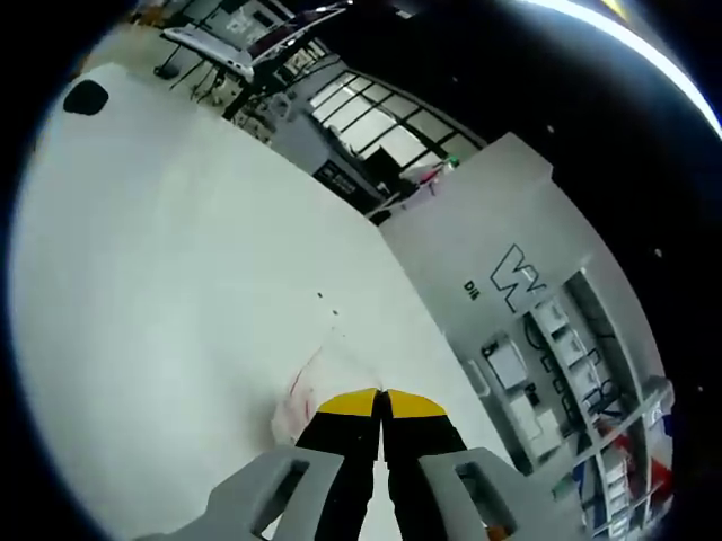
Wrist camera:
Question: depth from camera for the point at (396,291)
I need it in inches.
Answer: 26.6 in

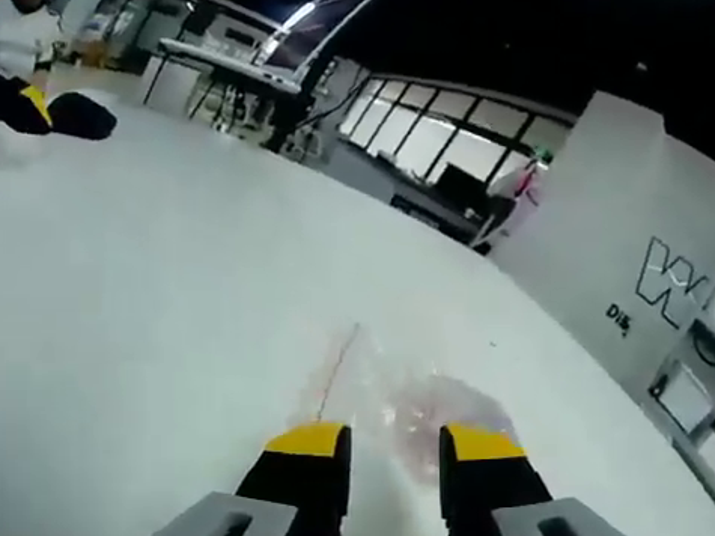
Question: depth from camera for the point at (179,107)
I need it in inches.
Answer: 111.3 in

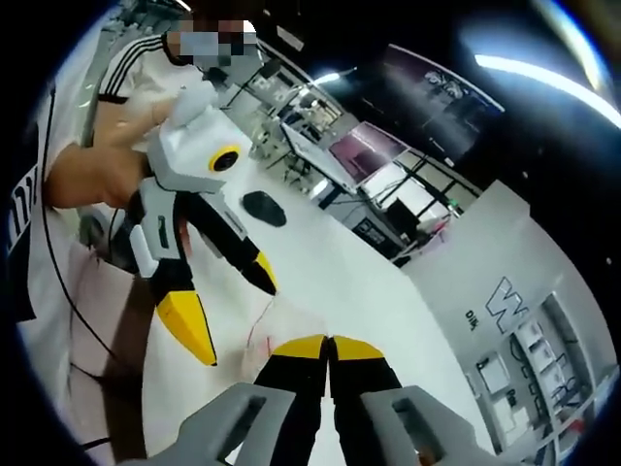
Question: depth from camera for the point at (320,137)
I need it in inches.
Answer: 184.4 in

